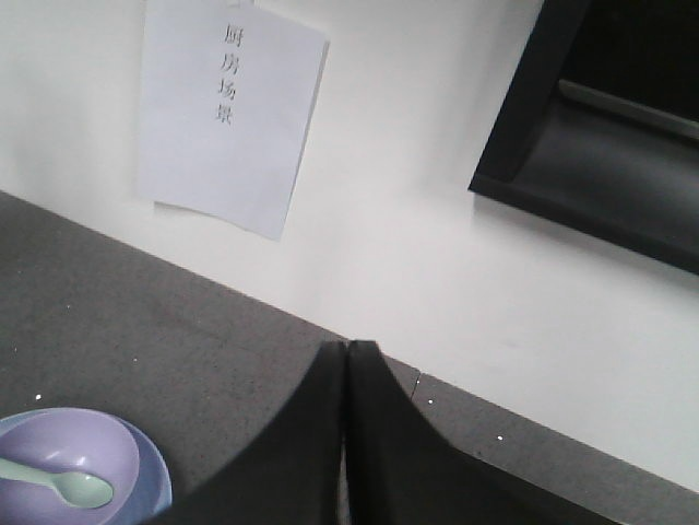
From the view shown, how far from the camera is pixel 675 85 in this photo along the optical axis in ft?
1.46

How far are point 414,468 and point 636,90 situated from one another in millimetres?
471

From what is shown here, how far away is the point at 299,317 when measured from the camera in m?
0.77

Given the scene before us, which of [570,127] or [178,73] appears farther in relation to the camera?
[178,73]

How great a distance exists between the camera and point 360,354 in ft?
0.35

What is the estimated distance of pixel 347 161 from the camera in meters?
0.64

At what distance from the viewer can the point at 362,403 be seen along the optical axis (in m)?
0.09

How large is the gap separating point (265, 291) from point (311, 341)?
10.2 centimetres

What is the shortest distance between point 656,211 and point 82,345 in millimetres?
636

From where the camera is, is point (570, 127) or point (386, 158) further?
point (386, 158)

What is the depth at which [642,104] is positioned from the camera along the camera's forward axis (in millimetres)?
457

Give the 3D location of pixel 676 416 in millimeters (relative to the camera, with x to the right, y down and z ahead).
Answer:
(377, 199, 643)

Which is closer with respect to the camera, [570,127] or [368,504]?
[368,504]

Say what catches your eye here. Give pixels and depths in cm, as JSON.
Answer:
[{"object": "dark framed panel", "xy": [613, 119], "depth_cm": 48.7}]

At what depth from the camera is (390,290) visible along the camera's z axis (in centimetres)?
70.4

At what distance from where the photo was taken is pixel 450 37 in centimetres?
54.2

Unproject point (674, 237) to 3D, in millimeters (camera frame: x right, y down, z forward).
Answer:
(294, -8, 505)

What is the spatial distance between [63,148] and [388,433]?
82.7cm
